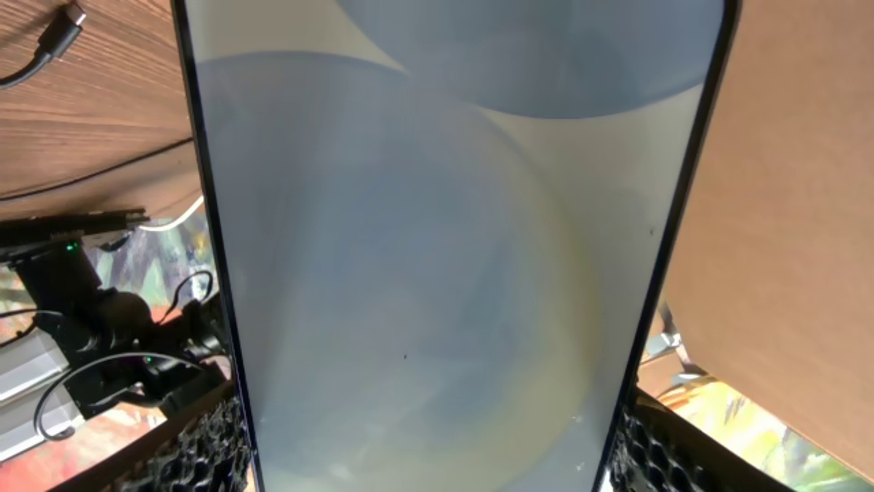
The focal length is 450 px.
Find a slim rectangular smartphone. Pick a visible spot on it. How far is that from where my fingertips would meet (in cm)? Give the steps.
Where the fingertips would meet: pixel (434, 403), depth: about 9.5 cm
Slim rectangular smartphone: pixel (447, 141), depth: about 6.9 cm
Ahead = object depth - fingertip depth = 6.9 - 9.5 = -2.6 cm
Right of the fingertips: about 0.2 cm
Down from the fingertips: about -5.0 cm
Distance = sqrt(ahead^2 + right^2 + down^2) = sqrt((-2.6)^2 + 0.2^2 + (-5.0)^2) = 5.6 cm
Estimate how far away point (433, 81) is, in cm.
6.5
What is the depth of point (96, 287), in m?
0.500
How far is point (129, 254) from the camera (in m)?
1.080
